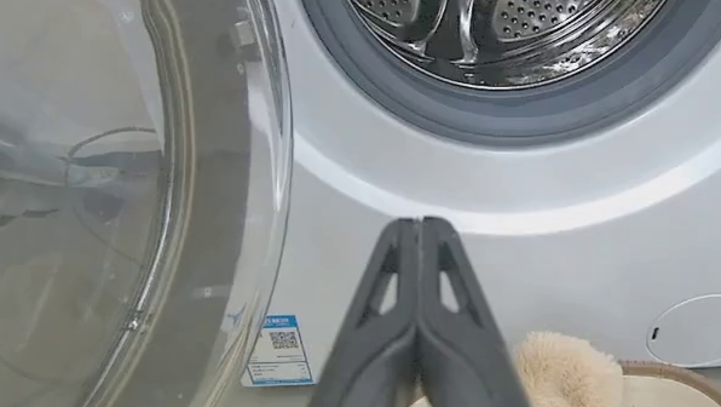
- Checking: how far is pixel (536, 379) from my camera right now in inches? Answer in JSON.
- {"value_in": 18.0}
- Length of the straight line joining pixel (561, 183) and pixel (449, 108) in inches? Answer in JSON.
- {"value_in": 4.8}
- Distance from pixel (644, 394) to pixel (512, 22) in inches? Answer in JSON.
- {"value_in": 19.9}
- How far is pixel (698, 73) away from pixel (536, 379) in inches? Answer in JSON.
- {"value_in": 10.8}
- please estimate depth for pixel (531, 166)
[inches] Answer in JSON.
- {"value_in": 19.4}
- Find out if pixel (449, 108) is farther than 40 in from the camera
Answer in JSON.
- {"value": false}
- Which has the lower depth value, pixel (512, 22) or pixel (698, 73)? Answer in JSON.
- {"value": "pixel (698, 73)"}
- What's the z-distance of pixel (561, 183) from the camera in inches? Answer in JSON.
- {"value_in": 19.6}
